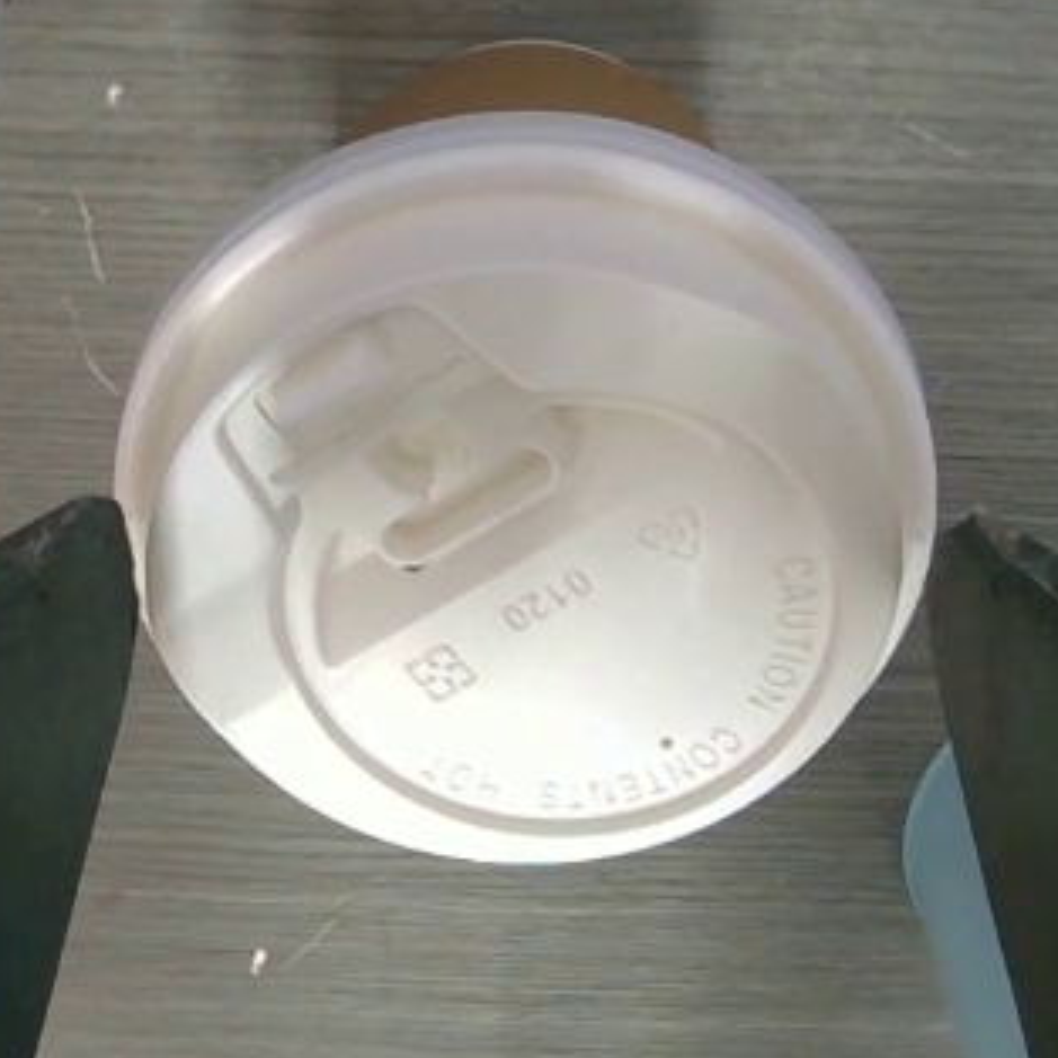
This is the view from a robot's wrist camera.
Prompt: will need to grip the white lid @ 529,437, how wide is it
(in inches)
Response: It measures about 3in.

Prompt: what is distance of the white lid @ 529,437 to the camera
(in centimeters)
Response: It's 14cm away.

